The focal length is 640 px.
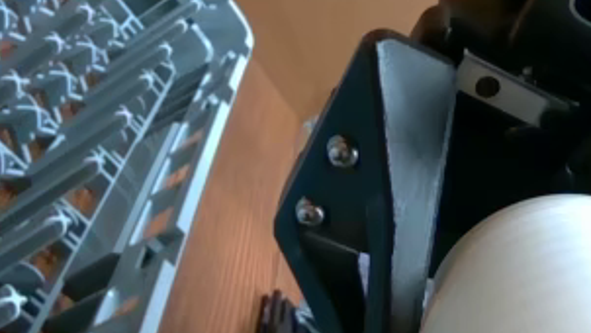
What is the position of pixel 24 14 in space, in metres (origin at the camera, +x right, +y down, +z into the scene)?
(-0.185, -0.104, 0.488)

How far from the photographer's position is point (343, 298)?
0.143 m

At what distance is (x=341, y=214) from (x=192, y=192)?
0.808 ft

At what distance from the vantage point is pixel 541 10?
0.491 ft

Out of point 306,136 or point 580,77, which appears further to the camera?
point 306,136

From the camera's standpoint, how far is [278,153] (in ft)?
2.660

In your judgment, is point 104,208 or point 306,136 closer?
point 104,208

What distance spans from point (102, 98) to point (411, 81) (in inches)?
15.51

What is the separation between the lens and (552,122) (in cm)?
16.0

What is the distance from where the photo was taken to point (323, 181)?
0.511 ft

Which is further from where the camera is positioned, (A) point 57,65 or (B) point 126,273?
(A) point 57,65

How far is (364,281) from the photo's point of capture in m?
0.151

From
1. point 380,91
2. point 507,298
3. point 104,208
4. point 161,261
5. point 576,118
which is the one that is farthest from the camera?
point 104,208

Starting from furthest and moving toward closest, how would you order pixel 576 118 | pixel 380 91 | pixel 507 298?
1. pixel 576 118
2. pixel 380 91
3. pixel 507 298

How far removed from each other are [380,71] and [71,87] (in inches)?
14.90

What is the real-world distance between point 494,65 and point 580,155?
0.103 ft

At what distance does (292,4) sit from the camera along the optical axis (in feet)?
2.795

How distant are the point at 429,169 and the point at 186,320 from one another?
406 mm

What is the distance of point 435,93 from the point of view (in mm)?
137

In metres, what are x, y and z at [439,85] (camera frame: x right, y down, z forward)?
(0.032, -0.018, 0.139)

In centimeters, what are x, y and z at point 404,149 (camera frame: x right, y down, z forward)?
(2.2, -0.3, 12.8)

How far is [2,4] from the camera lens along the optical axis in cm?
44.9

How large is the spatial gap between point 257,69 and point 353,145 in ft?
2.481
